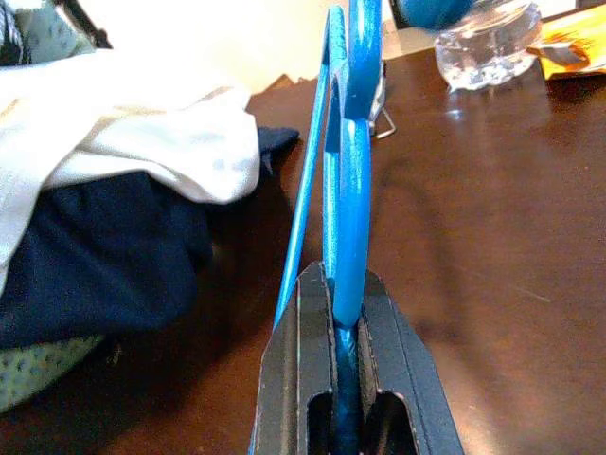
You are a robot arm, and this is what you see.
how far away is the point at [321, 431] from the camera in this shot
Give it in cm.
Around 6.7 centimetres.

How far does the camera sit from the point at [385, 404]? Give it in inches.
Around 2.6 inches.

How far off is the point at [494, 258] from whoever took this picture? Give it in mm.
214 millimetres or so.

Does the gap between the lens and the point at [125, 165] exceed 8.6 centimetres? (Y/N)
Y.

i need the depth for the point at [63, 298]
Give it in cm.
18.9 centimetres or so.

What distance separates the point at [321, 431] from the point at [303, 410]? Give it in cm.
It comes to 0.8 centimetres.

